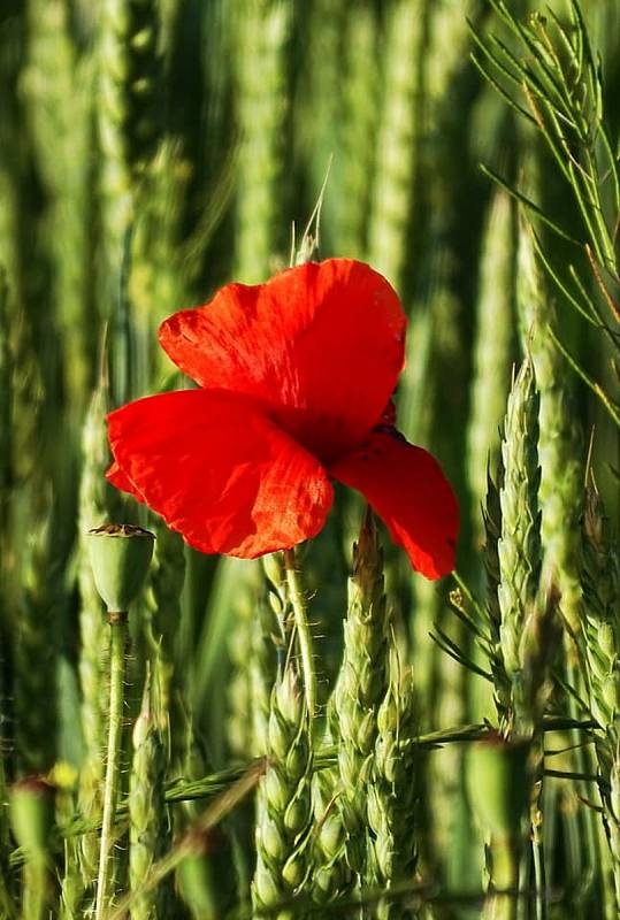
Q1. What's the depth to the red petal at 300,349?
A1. About 45.0 centimetres.

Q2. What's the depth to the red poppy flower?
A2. About 45.9 centimetres.

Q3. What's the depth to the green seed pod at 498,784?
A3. About 36.2 centimetres.

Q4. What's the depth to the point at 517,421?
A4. About 43.1 centimetres.

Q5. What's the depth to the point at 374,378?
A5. About 45.2 centimetres.

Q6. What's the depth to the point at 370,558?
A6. About 43.1 centimetres.

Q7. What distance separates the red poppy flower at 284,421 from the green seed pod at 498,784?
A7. About 11.7 centimetres.

